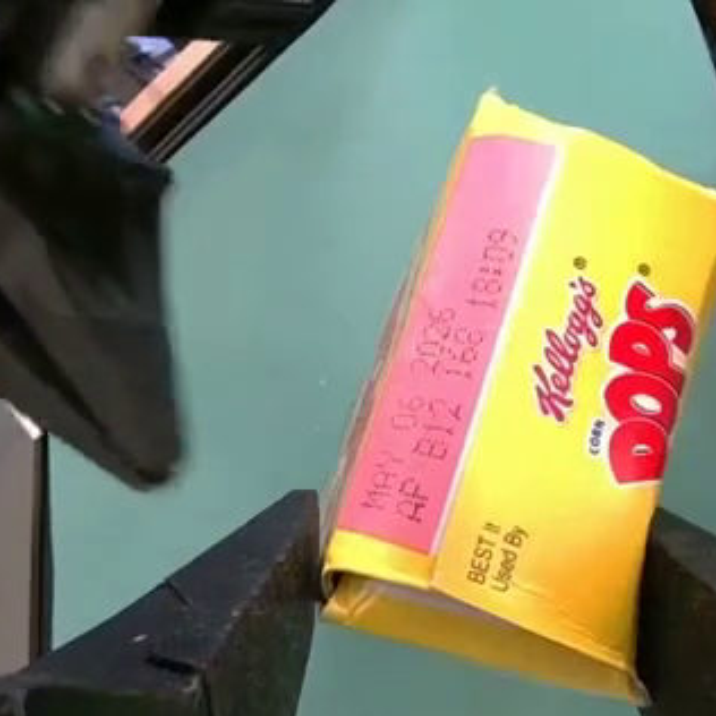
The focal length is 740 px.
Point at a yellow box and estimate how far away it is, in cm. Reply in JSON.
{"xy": [497, 483], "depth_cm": 8.4}
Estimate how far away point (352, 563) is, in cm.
8.3
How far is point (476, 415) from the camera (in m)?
0.09
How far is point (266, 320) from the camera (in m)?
0.29
